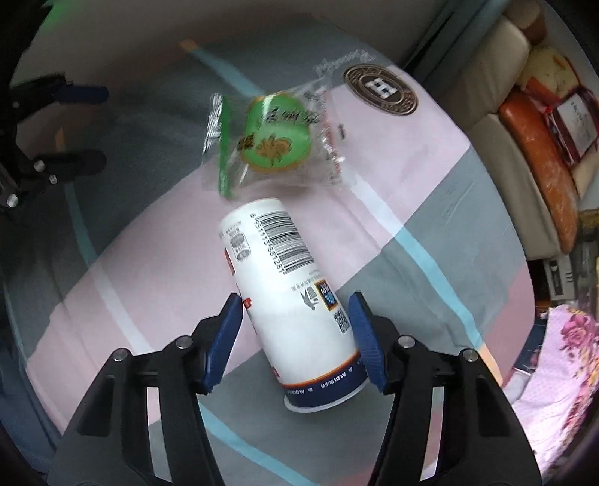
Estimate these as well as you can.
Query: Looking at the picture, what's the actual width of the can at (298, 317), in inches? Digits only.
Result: 1.7
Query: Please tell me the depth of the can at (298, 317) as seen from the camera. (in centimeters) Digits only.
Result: 10.0
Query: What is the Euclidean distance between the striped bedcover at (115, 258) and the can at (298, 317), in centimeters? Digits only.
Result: 14.6
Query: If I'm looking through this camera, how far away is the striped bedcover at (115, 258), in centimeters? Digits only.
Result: 13.7
